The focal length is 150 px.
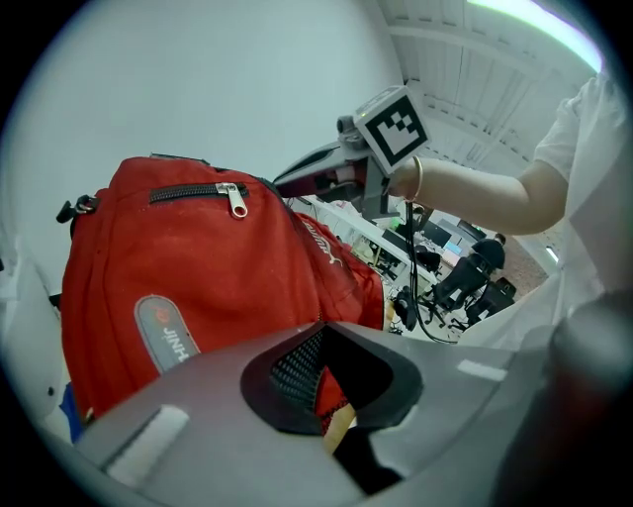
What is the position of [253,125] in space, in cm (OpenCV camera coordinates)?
(-34.8, -68.2, 62.1)

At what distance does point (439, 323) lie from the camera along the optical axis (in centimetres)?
183.5

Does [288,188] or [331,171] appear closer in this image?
[331,171]

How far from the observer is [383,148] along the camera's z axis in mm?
127

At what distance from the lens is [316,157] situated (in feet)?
0.62

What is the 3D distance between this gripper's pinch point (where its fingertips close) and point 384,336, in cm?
4.4

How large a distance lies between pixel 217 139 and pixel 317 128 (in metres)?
0.72

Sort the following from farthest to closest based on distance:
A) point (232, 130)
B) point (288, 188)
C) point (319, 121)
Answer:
point (319, 121) → point (232, 130) → point (288, 188)

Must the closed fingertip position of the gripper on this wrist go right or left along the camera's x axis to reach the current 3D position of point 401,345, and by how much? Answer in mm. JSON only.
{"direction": "right", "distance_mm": 35}

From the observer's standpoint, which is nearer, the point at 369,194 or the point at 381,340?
the point at 381,340

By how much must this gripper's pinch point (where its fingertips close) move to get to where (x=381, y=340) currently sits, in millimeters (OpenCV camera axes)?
(27, -4, -37)

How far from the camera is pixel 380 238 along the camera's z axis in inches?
35.35

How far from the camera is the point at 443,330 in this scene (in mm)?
1766

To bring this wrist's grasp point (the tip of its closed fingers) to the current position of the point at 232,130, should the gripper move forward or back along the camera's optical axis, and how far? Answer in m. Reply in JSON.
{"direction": "forward", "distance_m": 0.456}

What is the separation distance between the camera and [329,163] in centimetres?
15.3

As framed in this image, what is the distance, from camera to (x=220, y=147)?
1.884ft

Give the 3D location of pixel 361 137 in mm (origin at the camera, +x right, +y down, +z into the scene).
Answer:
(46, -124, 134)

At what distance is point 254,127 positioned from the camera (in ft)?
2.07

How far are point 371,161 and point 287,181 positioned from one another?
0.335 feet

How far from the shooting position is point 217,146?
22.12 inches

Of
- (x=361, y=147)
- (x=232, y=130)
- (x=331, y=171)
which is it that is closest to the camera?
(x=361, y=147)

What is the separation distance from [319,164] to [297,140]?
98.4cm

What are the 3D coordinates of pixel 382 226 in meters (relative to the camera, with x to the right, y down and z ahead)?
(0.830, -0.339, 1.847)

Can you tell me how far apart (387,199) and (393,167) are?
0.06 m

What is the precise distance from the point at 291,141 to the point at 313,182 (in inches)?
37.65

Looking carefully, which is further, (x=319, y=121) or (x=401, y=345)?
(x=319, y=121)

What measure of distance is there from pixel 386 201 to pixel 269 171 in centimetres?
92.0
